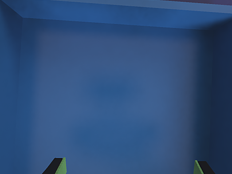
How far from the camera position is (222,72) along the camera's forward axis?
0.115 metres

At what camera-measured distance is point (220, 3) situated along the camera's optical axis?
0.432 feet

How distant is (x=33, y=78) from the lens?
0.411ft

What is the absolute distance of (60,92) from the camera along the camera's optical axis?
4.94 inches

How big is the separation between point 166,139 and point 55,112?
71 millimetres

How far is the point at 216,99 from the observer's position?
12.0cm

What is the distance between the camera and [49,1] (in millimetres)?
100

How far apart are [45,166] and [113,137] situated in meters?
0.045

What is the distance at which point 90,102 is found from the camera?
12.6cm

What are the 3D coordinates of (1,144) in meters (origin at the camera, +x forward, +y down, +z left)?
(0.109, 0.031, 0.061)

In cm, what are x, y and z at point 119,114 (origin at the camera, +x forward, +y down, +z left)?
(12.6, 1.7, -0.2)

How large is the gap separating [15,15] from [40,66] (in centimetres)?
3.1

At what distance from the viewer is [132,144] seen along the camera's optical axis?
0.126 meters
